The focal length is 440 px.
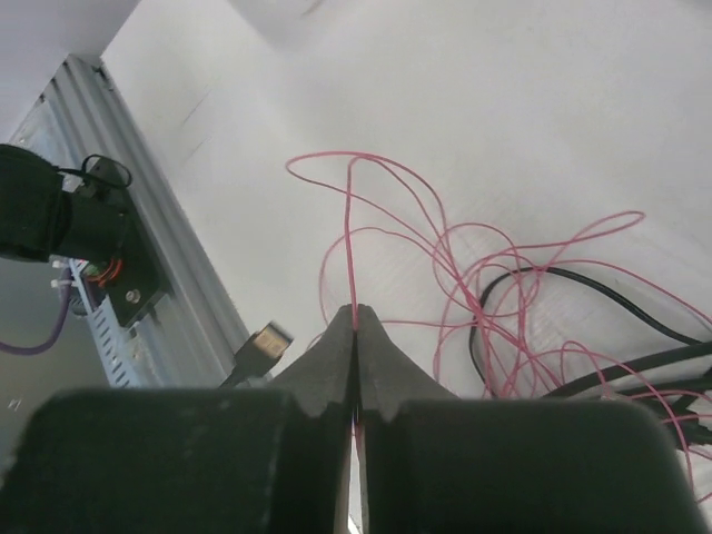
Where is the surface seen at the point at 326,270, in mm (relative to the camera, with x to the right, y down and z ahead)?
(-23, -2, 331)

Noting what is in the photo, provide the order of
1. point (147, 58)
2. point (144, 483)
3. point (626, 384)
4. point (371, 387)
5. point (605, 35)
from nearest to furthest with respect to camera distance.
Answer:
point (144, 483)
point (371, 387)
point (626, 384)
point (605, 35)
point (147, 58)

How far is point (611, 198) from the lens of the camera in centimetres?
24.9

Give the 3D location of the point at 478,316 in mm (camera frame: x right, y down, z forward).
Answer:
(76, 27, 271)

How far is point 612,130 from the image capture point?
25.4 centimetres

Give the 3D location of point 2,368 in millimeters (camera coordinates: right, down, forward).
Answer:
(-432, 117, 524)

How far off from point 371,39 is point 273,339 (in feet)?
0.934

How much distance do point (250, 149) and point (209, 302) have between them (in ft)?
0.466

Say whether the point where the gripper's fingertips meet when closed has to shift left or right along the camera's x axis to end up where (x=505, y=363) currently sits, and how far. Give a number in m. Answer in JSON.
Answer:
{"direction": "right", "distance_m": 0.090}

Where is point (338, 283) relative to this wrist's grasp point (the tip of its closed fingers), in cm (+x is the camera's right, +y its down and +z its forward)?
(-1.2, -1.0, 17.5)

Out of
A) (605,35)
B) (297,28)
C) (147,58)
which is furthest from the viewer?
(147,58)

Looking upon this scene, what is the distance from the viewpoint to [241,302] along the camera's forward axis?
0.366m

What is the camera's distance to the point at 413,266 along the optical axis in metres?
0.299

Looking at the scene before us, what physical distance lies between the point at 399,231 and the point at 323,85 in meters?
0.154

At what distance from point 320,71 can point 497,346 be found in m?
0.268

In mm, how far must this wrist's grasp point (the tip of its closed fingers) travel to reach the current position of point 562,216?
174

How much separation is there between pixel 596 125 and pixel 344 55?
0.681ft

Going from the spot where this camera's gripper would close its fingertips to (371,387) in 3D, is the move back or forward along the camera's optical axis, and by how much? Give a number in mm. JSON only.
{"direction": "back", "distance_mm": 66}

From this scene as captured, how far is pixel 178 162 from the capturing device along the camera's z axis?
0.439 metres

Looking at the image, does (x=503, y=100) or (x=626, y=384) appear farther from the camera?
(x=503, y=100)

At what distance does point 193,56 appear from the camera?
0.458m

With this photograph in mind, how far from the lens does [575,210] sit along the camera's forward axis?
25.6 centimetres

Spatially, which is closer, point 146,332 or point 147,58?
point 146,332

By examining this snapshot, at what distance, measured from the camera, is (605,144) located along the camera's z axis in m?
0.255

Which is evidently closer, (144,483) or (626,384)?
(144,483)

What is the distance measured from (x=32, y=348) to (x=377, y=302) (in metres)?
0.441

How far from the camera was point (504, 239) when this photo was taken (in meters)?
0.273
